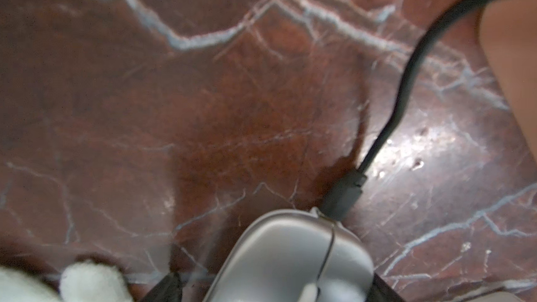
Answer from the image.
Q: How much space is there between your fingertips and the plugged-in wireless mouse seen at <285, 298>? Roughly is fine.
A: About 1 inch.
